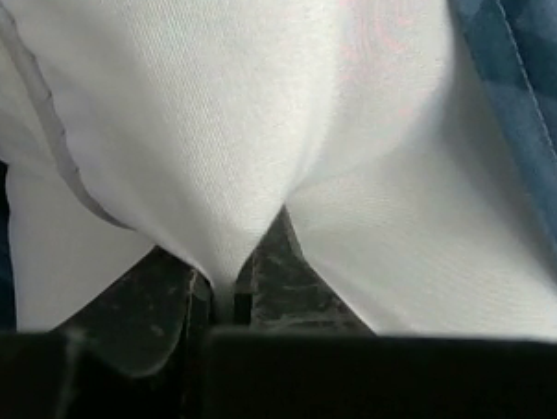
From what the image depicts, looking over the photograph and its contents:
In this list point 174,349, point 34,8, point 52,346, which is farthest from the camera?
point 34,8

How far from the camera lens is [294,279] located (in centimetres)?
9.9

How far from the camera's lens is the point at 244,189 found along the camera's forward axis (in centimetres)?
11.5

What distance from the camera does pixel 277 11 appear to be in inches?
4.47

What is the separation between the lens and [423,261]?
6.34 inches

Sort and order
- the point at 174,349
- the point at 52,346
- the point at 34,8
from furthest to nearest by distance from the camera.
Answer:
1. the point at 34,8
2. the point at 174,349
3. the point at 52,346

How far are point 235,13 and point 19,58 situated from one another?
0.034 m

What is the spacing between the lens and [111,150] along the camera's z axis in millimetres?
111

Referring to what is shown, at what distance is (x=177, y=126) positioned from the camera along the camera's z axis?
0.354 ft

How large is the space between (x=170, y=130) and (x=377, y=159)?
0.057 metres

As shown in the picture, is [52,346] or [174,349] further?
[174,349]

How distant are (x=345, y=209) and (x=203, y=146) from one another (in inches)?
1.98

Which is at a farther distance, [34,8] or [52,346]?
[34,8]

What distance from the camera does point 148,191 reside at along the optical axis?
112mm

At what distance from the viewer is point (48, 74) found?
0.360 feet

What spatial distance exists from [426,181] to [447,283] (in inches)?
0.90

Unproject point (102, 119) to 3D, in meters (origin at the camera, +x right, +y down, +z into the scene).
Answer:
(-0.027, -0.014, 0.109)

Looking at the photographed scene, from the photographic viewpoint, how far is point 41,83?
110 millimetres

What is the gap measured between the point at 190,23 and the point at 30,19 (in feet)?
0.081

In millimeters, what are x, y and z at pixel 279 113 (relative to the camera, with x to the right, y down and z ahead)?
(0, -16, 117)

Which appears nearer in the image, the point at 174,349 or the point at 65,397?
the point at 65,397

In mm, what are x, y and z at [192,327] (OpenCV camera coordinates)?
(-10, 14, 87)
